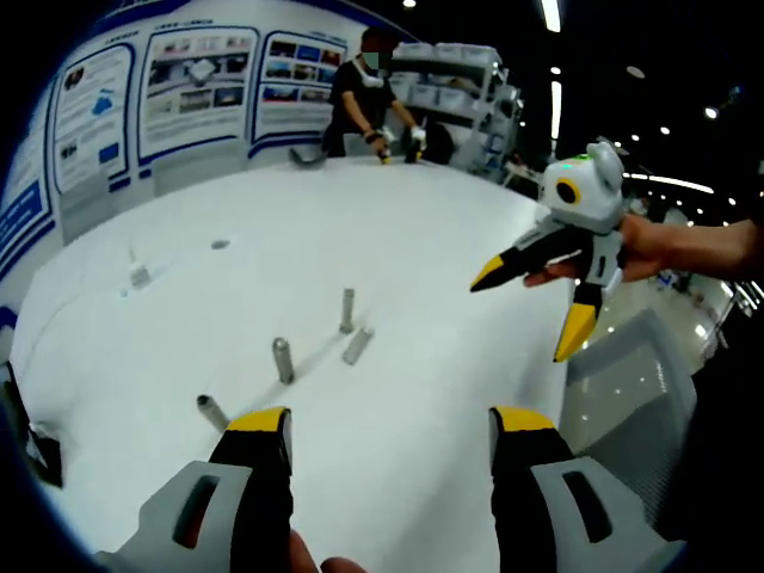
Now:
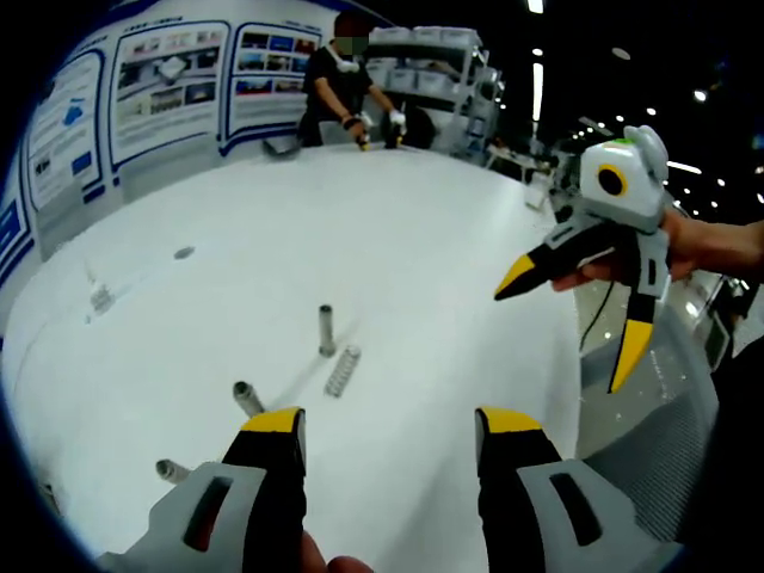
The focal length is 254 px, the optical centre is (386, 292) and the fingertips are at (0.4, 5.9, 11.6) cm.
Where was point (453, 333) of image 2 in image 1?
[455, 325]
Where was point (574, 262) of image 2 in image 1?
[542, 262]
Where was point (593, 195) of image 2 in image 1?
[554, 204]
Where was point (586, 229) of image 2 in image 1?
[550, 234]
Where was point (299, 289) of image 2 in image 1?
[323, 279]
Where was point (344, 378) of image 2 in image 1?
[358, 352]
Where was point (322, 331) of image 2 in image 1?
[344, 311]
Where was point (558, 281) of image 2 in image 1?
[527, 278]
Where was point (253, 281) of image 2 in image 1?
[283, 270]
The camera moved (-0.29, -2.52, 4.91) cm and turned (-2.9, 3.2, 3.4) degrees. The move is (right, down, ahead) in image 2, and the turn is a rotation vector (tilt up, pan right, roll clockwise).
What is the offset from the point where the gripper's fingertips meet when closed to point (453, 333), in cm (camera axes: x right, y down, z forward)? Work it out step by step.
In image 1: (455, 325)
Lens distortion: small
With the camera's turn undone = (455, 325) rotated by (2.9, -3.2, -3.4) degrees = (441, 308)
Shift in y = 308 − 333 = -25 px
Pixels from centre = 308 − 292 = 16 px
Depth = (focal length × move down − pixels from centre × move ahead) / shift = (254 × (-2.52) − 16 × 4.91) / (-25) = (-640.08 − 78.56) / (-25) = -718.64 / (-25) = 28.7 cm
Right of the camera ≈ 7.8 cm
Down from the camera ≈ 4.8 cm
Offset = (right, down, depth) − fingertips = (7.8, 4.8, 28.7) − (0.4, 5.9, 11.6) = (7.4, -1.1, 17.1) cm
Between the fingers? no
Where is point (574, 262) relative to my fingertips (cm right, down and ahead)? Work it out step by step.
In image 1: (542, 262)
Lens distortion: too large to triangulate
Depth by eye ≈ 17.6 cm
Right of the camera ≈ 16.5 cm
Down from the camera ≈ -2.7 cm
Offset = (right, down, depth) − fingertips = (16.5, -2.7, 17.6) − (0.4, 5.9, 11.6) = (16.1, -8.6, 6.0) cm
Between the fingers? no
